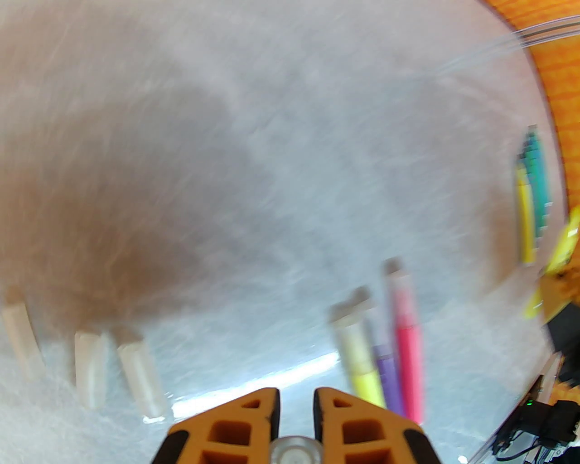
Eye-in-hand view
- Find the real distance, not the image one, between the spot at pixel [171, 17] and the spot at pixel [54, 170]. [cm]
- 10.4 centimeters
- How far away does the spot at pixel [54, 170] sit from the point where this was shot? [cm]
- 10.5 centimeters
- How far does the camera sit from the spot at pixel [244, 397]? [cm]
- 7.8 centimeters
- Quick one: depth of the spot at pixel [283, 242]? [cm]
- 15.5 centimeters
